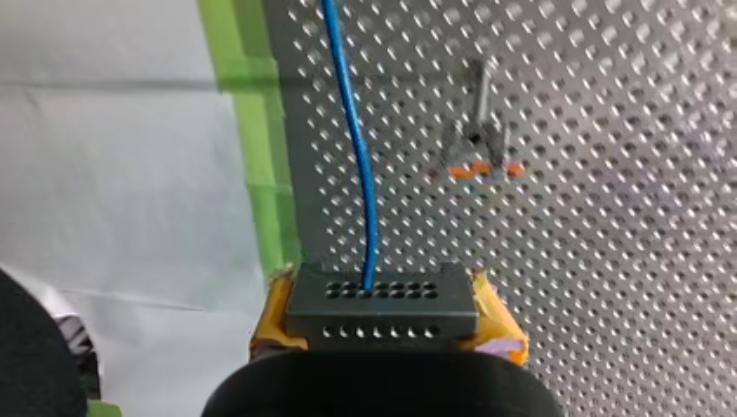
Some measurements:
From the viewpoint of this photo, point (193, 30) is 394 mm away.
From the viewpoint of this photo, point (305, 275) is 126 mm away.
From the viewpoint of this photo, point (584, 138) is 375 mm away.
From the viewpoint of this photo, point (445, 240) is 440 mm away.
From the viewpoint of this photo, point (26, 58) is 441 mm away.
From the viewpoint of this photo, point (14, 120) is 480 mm away.
